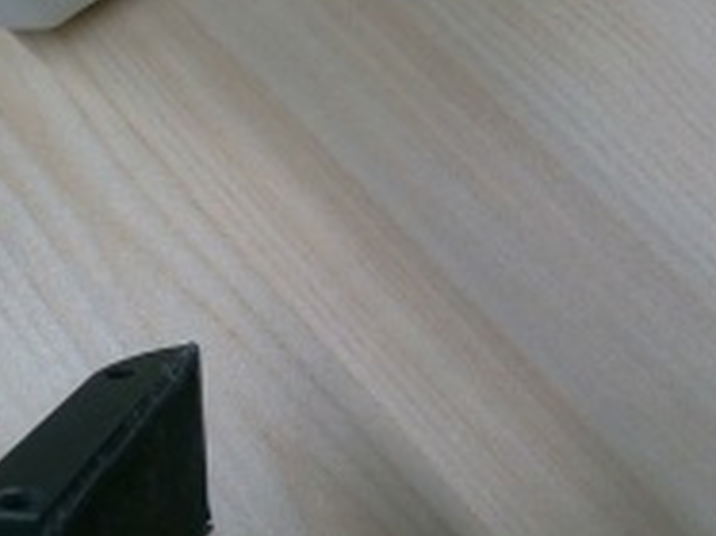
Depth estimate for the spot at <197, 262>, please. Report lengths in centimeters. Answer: 14.7 centimeters
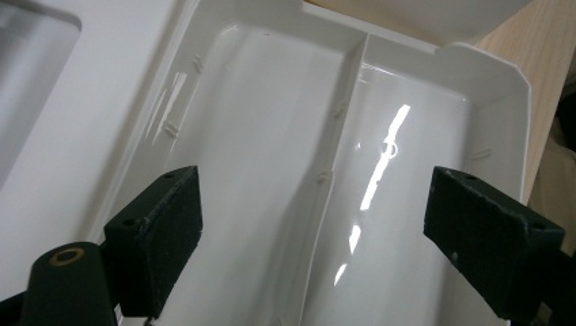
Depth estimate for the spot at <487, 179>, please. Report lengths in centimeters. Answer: 15.3 centimeters
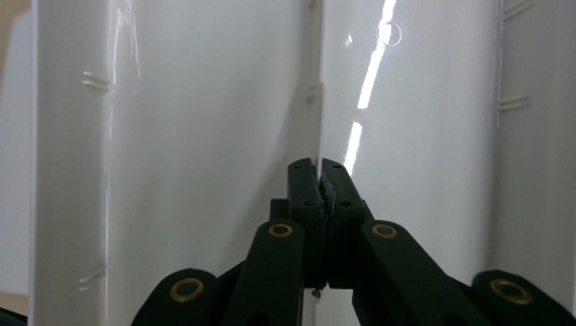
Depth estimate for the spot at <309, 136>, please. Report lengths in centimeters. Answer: 17.9 centimeters
